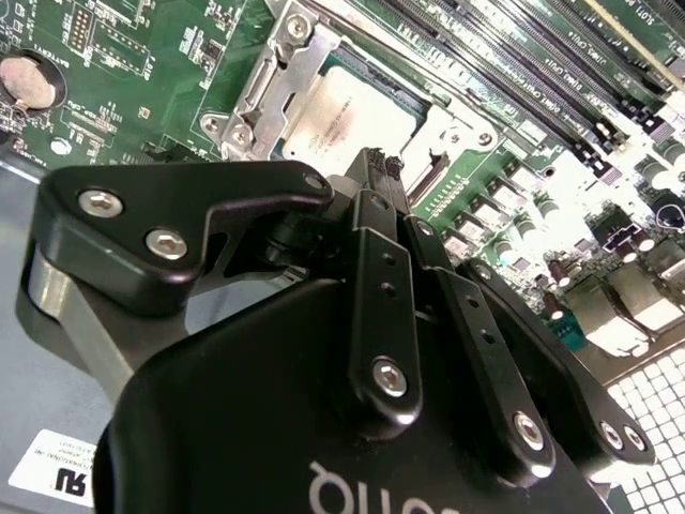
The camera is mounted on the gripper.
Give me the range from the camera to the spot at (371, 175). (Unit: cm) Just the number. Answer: 15.1
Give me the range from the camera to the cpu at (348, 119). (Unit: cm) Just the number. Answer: 16.2
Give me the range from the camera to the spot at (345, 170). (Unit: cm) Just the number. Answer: 17.4
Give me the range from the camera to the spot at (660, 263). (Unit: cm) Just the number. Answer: 18.9
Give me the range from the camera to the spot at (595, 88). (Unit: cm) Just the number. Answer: 15.3
